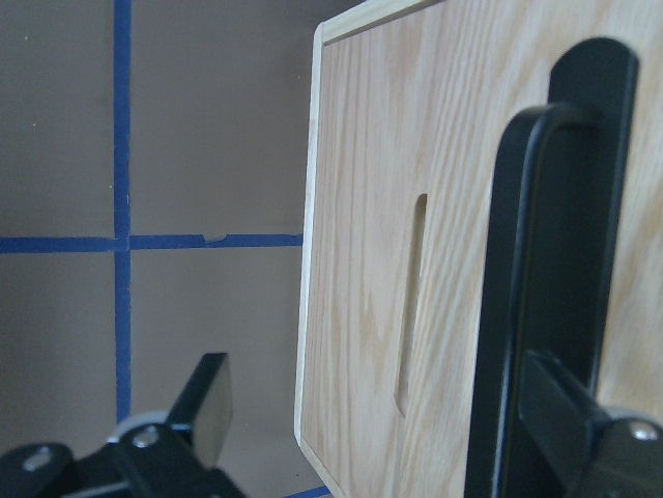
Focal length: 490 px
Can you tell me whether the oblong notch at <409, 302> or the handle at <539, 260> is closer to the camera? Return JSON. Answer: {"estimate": "handle"}
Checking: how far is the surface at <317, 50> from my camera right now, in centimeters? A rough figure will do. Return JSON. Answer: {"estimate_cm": 35}
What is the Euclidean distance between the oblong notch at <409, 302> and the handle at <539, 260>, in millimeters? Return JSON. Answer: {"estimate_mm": 115}
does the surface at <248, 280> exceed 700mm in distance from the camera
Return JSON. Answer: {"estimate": false}
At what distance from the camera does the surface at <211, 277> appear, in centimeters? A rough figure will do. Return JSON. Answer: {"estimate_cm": 36}
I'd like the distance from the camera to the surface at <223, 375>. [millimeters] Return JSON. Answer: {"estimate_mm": 135}
